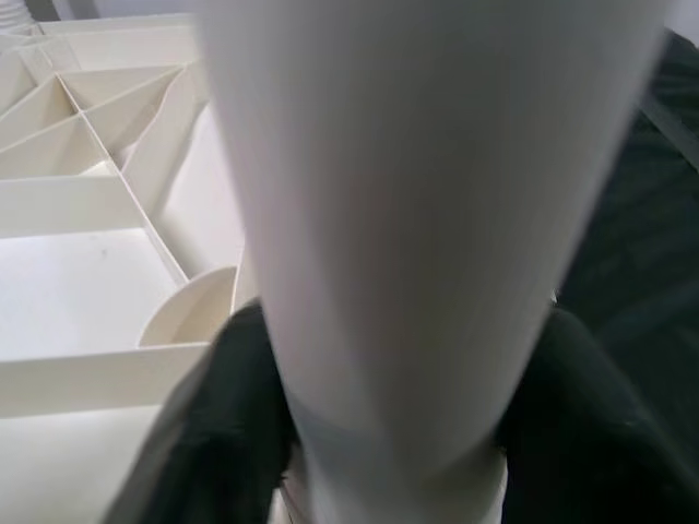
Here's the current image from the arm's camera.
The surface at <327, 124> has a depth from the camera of 2 inches.
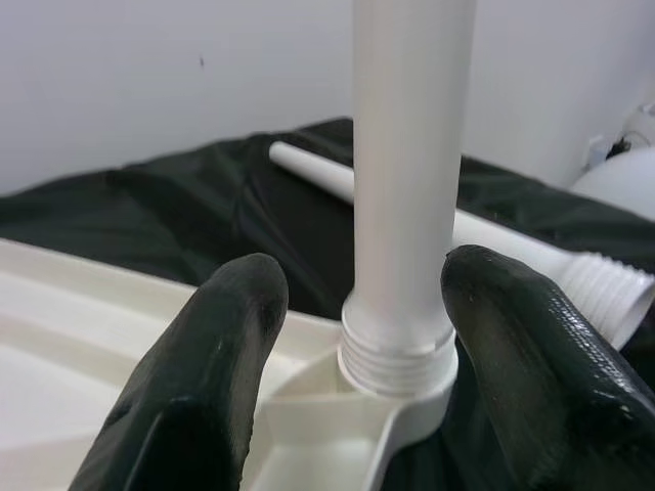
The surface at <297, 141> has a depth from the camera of 20 inches.
